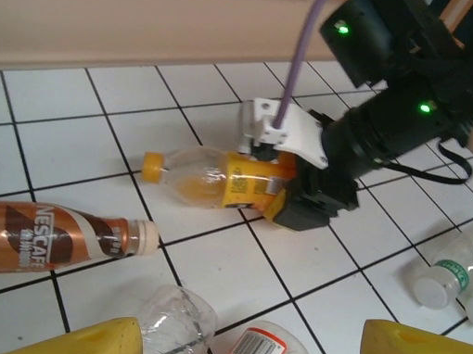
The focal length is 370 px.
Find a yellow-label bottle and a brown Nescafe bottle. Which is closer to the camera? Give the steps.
Yellow-label bottle: pixel (229, 178), depth ≈ 35.5 cm
Brown Nescafe bottle: pixel (34, 233), depth ≈ 28.1 cm
Comparison: 28.1 < 35.5
Closer: brown Nescafe bottle
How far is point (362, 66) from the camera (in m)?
0.277
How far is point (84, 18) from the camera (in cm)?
48.9
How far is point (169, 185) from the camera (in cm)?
36.2
